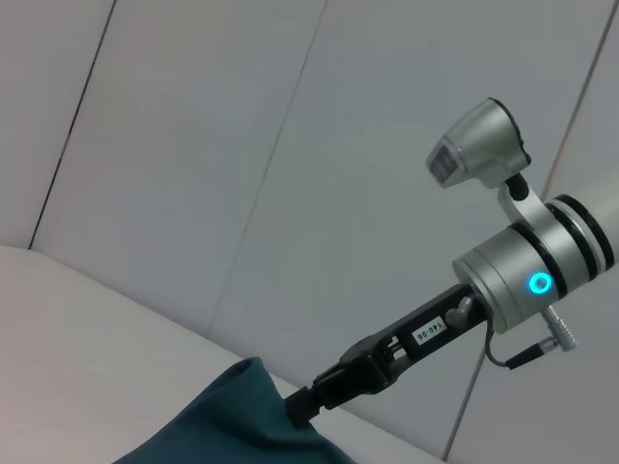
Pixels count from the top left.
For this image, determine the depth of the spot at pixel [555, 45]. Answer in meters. Approx. 0.878m.
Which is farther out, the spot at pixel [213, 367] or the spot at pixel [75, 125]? The spot at pixel [75, 125].
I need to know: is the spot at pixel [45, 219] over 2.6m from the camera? Nope.
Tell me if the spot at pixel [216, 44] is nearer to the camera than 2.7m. Yep.
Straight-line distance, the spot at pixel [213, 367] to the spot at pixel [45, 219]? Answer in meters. Approx. 0.504m.
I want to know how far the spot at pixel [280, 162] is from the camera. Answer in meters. Approx. 1.034m.
